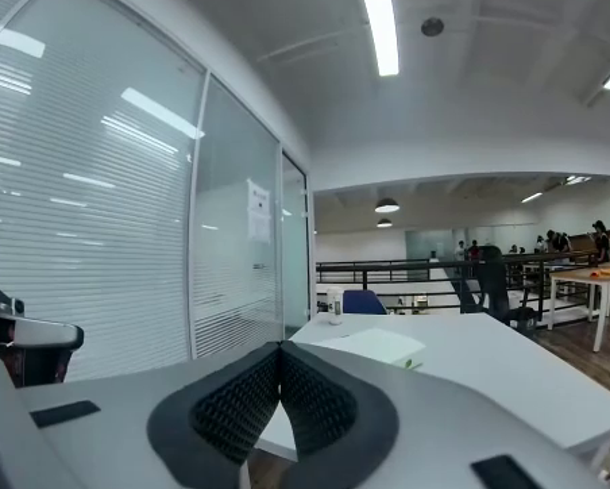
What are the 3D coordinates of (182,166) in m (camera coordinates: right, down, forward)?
(-0.635, -0.412, 0.917)

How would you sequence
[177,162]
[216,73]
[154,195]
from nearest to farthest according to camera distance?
[154,195] < [177,162] < [216,73]

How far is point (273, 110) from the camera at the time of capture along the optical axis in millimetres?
1860

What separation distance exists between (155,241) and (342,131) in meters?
3.062

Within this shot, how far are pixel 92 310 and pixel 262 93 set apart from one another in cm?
210.2

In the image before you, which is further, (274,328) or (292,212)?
(292,212)

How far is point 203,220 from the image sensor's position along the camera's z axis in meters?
1.050

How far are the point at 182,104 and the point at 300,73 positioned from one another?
6.782 ft

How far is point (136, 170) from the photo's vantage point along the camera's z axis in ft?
2.235

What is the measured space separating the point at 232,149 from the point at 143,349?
4.326 ft

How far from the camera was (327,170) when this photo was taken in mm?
2955

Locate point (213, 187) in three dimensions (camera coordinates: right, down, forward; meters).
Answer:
(-0.545, -0.349, 1.128)

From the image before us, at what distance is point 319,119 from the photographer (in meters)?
3.031

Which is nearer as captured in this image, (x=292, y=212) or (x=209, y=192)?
(x=209, y=192)

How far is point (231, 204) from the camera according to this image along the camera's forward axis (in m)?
1.286

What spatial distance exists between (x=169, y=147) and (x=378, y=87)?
116.61 inches

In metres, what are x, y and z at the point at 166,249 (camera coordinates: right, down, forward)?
(-0.653, 0.025, 0.837)

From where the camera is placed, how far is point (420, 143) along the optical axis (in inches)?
102.60

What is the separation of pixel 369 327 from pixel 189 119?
4.930 feet

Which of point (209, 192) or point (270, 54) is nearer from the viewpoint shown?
point (209, 192)

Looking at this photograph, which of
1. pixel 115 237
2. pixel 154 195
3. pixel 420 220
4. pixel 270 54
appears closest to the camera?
pixel 115 237

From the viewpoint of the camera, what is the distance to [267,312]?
5.604 feet

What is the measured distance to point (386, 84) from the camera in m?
2.390
